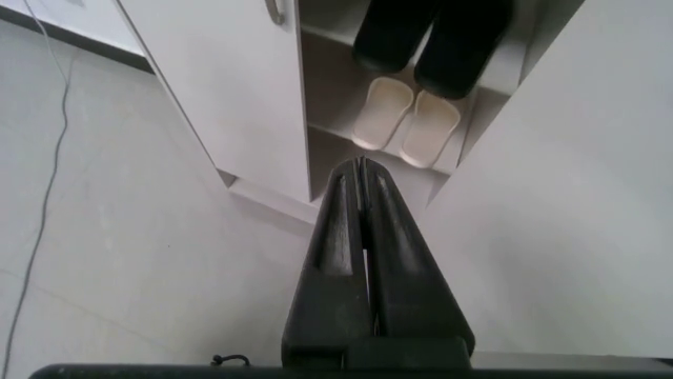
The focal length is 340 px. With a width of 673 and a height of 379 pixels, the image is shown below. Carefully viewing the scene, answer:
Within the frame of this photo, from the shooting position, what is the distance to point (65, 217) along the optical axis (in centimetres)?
104.1

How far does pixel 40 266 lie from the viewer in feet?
3.252

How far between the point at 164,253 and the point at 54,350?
36.2 cm

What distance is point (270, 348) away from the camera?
89.7 centimetres

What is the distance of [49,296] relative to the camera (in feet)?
3.151

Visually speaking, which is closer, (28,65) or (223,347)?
(223,347)

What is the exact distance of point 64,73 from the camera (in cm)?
125.3

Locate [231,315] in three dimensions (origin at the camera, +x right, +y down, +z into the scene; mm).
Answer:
(-276, 347, 929)

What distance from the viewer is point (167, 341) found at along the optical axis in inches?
35.76

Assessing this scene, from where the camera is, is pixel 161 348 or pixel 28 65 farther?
pixel 28 65

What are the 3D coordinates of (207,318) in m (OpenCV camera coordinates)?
(-0.342, 0.356, 0.927)

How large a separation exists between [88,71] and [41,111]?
22.3cm

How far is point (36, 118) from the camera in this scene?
1223mm

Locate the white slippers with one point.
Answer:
(383,112)

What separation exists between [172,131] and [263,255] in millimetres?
553

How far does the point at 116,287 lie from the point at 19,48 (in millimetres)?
980

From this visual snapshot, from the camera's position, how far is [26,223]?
1.037m
